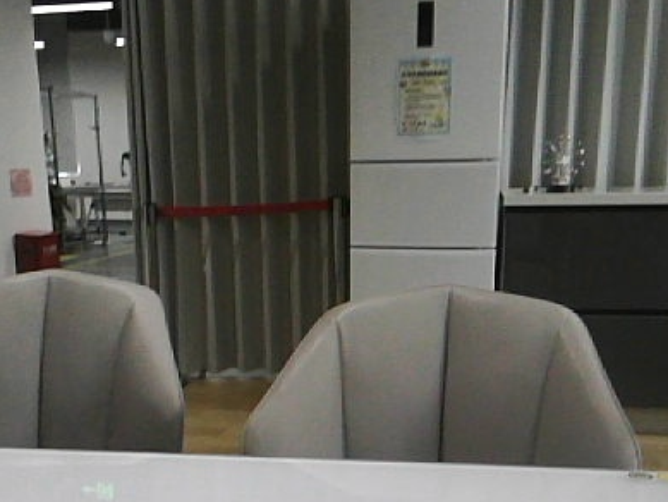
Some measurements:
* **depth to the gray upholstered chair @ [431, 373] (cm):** 111.2
